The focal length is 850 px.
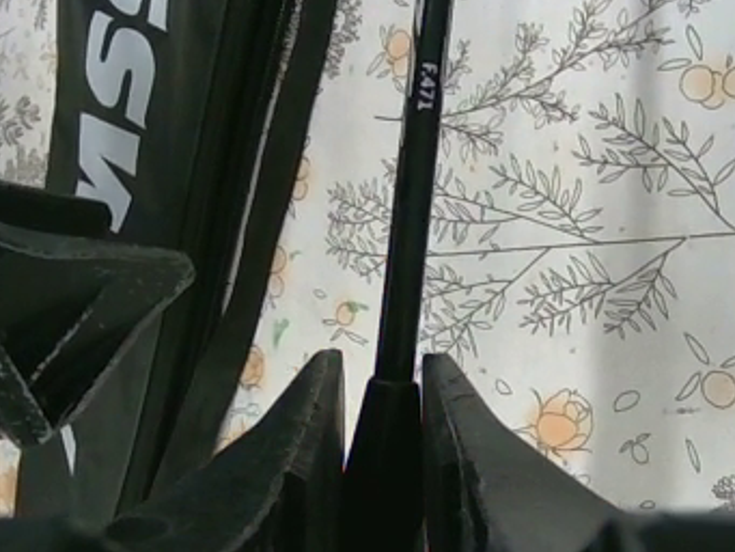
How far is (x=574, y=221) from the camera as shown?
23.5 cm

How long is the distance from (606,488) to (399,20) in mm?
162

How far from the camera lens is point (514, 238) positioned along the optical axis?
0.249 meters

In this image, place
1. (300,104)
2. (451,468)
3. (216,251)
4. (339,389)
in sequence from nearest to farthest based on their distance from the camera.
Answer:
1. (451,468)
2. (339,389)
3. (300,104)
4. (216,251)

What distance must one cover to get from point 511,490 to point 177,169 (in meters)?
0.279

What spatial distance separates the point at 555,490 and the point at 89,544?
60 mm

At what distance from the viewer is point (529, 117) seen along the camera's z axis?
246 mm

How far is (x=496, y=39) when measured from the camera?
0.253 m

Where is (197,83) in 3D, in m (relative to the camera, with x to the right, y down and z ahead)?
(-0.067, -0.076, 0.333)

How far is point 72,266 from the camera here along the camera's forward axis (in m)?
0.261

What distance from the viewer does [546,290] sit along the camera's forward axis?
0.792ft

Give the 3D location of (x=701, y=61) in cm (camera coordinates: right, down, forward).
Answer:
(8.5, -5.4, 21.0)

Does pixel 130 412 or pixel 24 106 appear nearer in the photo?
pixel 130 412

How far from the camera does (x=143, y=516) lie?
80 millimetres

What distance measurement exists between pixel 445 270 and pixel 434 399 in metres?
0.151

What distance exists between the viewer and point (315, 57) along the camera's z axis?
12.12 inches

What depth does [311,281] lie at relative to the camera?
31.0 centimetres

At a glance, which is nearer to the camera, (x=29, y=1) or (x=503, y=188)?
(x=503, y=188)

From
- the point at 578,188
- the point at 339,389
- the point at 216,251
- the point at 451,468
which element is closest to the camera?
the point at 451,468

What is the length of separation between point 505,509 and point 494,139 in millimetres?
187

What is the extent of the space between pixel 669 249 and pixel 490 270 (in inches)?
2.23

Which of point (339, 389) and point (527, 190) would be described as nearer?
point (339, 389)

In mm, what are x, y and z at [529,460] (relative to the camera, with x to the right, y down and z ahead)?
(18, 21, 94)
